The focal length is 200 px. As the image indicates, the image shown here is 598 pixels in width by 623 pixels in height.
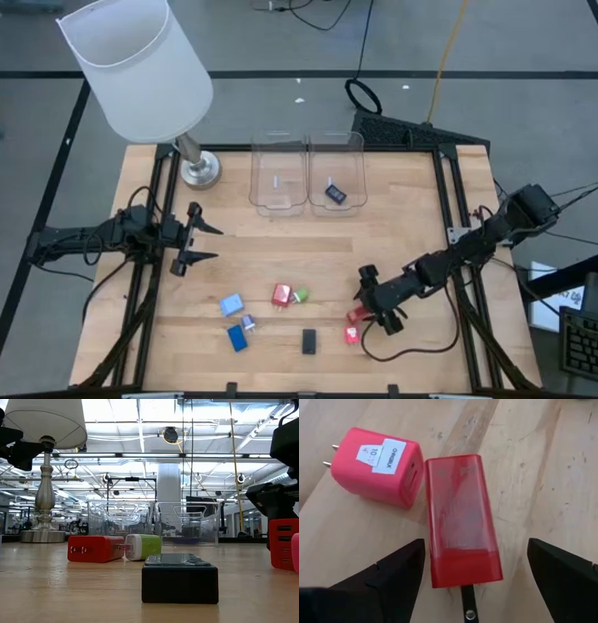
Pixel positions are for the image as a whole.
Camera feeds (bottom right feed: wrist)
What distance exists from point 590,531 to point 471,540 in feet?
0.268

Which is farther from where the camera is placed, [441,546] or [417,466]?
[417,466]

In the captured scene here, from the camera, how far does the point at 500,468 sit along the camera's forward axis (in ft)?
0.442

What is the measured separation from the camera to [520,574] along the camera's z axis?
0.113 meters

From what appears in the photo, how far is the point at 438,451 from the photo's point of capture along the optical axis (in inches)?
5.57

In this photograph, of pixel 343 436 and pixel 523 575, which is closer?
pixel 523 575

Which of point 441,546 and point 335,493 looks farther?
point 335,493

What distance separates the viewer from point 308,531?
12.8cm

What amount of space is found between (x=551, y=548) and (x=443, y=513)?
0.169 ft

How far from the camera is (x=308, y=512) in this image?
0.432ft

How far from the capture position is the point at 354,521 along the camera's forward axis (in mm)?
128

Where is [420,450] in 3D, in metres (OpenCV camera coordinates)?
(-0.016, -0.034, 0.113)

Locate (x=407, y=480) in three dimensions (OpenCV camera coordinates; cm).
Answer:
(-2.2, -1.6, 10.8)

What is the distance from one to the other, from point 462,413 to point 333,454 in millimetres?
98

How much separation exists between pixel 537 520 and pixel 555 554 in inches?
1.76

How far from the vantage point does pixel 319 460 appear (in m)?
0.144

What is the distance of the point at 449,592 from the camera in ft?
0.367
